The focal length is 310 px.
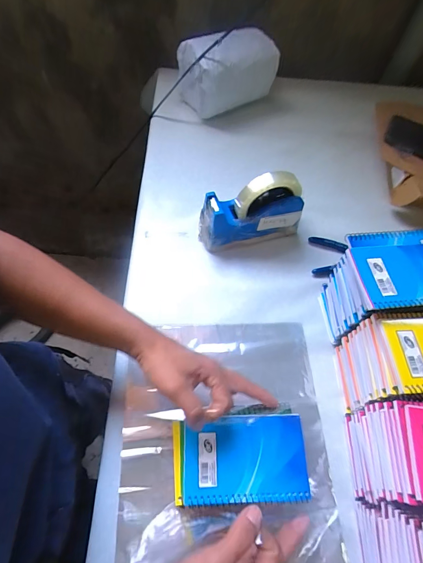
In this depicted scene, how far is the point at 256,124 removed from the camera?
2.182 ft

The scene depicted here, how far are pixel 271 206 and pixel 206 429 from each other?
323 mm

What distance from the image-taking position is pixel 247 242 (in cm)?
52.5

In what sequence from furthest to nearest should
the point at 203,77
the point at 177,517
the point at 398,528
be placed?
the point at 203,77 > the point at 177,517 > the point at 398,528

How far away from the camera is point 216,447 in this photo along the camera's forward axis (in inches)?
13.38

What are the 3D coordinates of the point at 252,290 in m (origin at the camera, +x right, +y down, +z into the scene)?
(0.065, 0.014, 0.496)

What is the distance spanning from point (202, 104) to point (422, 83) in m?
0.604

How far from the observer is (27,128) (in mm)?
1031

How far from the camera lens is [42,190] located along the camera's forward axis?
1.285 m

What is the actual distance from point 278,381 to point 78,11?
0.927 meters

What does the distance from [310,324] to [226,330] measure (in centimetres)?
12.8

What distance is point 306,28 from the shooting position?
0.777m

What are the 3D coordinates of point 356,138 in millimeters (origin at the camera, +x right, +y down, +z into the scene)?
(294, -291, 637)

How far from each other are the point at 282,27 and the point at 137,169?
606 millimetres

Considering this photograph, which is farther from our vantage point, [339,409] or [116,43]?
[116,43]

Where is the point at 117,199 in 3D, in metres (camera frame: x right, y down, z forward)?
(-0.375, -0.328, 1.246)

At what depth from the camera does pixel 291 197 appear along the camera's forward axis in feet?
1.577

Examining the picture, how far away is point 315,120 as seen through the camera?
674 millimetres

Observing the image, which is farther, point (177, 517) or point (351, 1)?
point (351, 1)

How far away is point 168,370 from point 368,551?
0.938 ft

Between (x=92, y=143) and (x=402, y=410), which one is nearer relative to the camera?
(x=402, y=410)

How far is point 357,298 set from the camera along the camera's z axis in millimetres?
397

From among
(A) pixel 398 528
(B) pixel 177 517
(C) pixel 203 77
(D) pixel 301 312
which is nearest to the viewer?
(A) pixel 398 528
